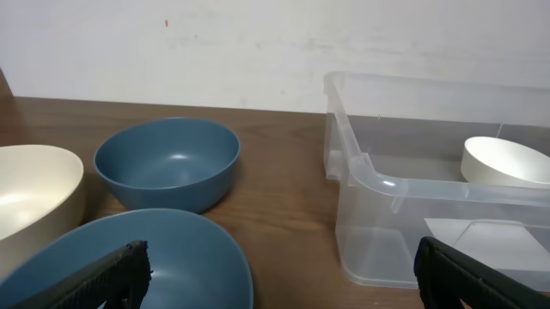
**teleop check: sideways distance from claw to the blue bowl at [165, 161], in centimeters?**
16.1 centimeters left

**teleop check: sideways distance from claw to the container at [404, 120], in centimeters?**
20.1 centimeters right

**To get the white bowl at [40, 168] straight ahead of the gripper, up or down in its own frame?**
down

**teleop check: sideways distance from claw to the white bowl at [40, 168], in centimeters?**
28.5 centimeters left

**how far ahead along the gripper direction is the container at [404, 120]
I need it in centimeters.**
roughly 34.8 centimeters

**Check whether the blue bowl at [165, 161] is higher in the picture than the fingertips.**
yes

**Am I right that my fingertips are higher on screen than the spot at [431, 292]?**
yes

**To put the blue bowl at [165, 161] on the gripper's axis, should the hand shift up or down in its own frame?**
down

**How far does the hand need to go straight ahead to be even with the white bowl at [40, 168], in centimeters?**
roughly 22.0 centimeters

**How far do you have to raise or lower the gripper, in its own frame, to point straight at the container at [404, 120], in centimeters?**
7.2 centimeters down

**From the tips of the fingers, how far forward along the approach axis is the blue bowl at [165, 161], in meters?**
roughly 0.285 meters

